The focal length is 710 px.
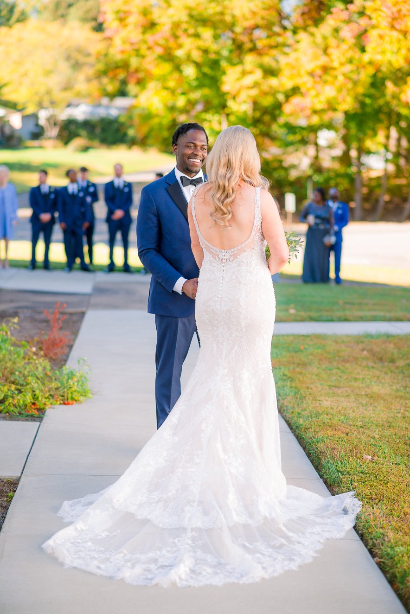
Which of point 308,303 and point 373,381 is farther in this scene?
point 308,303

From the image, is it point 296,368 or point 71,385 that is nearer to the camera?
point 71,385

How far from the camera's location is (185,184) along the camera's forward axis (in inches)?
183

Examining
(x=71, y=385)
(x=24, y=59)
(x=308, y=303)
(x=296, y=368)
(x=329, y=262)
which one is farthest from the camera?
(x=24, y=59)

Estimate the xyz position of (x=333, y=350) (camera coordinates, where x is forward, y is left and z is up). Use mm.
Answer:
(8664, -1568, -534)

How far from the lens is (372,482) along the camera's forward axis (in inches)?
179

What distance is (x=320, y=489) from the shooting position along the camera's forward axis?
452cm

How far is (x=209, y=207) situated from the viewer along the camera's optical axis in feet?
12.6

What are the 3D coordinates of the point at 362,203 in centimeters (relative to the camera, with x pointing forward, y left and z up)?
(3747, -830, 544)

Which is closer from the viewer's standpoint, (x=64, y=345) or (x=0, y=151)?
(x=64, y=345)

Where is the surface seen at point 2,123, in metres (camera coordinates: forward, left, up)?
(65.69, 18.74, 16.94)

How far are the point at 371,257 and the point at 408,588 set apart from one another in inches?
767

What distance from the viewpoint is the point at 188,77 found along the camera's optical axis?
28.9 meters

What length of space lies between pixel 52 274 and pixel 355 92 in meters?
14.3

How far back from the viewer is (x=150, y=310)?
488 cm

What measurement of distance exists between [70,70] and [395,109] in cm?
3449

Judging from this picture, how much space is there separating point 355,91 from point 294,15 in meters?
3.83

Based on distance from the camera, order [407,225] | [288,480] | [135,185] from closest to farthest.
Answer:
1. [288,480]
2. [407,225]
3. [135,185]

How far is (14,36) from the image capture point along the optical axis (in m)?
56.2

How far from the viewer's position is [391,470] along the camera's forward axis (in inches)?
189

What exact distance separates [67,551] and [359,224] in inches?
1242

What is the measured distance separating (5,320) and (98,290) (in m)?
3.67

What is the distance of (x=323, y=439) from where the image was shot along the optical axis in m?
5.43
